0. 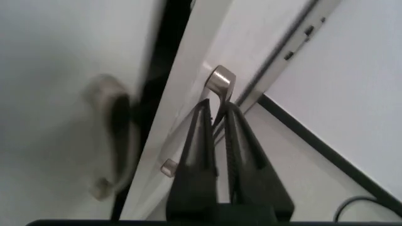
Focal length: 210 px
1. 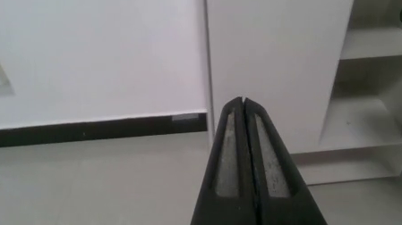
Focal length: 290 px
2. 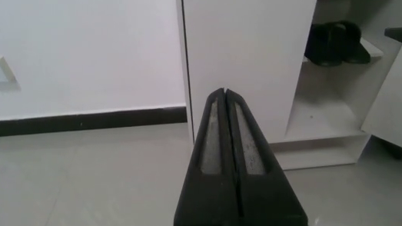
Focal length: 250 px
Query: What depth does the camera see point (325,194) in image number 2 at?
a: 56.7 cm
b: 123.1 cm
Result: a
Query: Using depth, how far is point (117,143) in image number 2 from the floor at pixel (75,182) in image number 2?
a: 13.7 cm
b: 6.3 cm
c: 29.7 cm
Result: a
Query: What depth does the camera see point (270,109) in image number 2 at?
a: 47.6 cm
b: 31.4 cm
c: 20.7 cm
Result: a
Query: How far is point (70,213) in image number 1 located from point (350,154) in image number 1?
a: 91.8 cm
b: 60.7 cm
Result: b
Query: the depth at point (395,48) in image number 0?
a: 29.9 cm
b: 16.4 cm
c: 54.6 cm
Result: c
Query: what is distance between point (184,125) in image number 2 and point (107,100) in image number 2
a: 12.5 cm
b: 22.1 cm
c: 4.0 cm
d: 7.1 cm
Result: b
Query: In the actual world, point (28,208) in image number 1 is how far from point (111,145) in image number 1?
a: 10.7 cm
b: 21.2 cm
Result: b
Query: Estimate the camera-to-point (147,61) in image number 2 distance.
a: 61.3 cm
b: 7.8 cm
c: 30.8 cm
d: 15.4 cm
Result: a
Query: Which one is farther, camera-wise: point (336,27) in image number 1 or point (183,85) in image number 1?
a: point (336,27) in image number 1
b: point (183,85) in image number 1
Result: b
